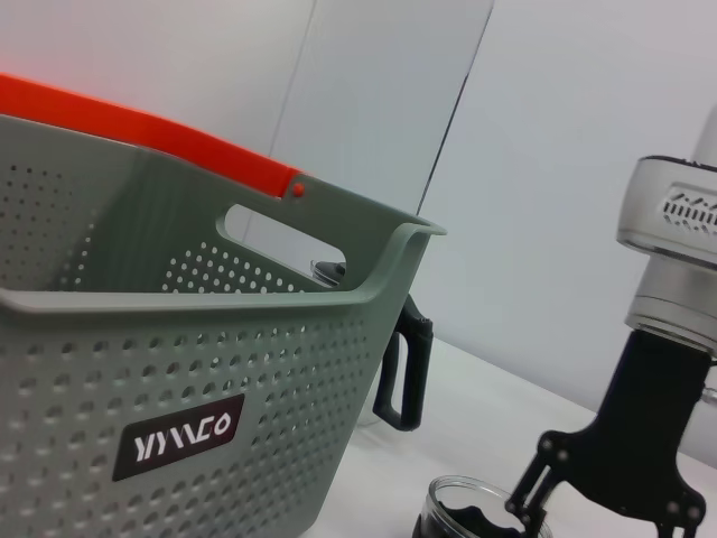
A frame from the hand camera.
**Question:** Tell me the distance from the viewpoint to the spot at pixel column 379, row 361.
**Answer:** About 379 mm

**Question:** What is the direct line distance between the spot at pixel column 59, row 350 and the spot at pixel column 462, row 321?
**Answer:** About 822 mm

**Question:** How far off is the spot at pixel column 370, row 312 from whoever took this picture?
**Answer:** About 340 mm

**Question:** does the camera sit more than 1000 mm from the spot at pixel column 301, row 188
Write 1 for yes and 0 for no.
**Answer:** 0

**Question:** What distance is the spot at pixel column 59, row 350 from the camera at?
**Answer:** About 191 mm

